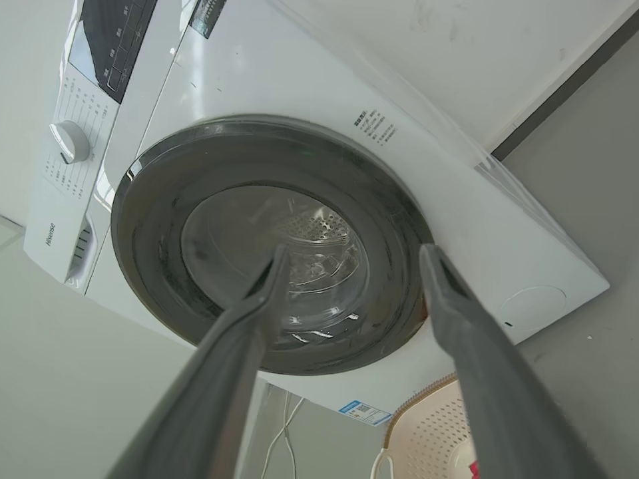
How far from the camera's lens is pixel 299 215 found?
21.34 inches

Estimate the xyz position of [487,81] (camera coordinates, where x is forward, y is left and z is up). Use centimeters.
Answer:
(86.9, -46.4, 44.0)

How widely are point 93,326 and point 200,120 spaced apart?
44.39 inches

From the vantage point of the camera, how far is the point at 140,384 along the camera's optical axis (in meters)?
1.20

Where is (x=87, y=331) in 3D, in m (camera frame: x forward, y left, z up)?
(1.209, 0.810, -0.323)

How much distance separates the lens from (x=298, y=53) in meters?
0.36

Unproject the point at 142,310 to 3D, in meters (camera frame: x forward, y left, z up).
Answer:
(0.651, 0.335, -0.134)

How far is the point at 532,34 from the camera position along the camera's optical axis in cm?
78.6

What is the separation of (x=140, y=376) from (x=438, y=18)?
4.824 ft

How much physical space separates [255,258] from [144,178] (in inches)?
8.63

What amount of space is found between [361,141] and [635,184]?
0.59m

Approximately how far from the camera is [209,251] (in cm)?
58.5

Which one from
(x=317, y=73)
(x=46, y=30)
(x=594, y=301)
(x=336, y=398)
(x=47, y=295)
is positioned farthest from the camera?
(x=47, y=295)

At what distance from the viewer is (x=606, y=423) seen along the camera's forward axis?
438 mm

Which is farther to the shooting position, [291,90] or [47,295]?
[47,295]

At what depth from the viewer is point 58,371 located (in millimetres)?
1107

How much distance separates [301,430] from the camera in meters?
1.24

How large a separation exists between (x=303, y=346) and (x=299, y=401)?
33.14 inches

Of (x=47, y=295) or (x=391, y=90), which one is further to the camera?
(x=47, y=295)

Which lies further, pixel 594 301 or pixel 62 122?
pixel 594 301

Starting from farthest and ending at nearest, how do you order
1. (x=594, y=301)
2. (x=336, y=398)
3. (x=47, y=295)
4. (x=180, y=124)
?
(x=47, y=295)
(x=336, y=398)
(x=594, y=301)
(x=180, y=124)

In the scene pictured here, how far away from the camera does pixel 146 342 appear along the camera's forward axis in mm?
1276

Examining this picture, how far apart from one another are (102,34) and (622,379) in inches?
33.28
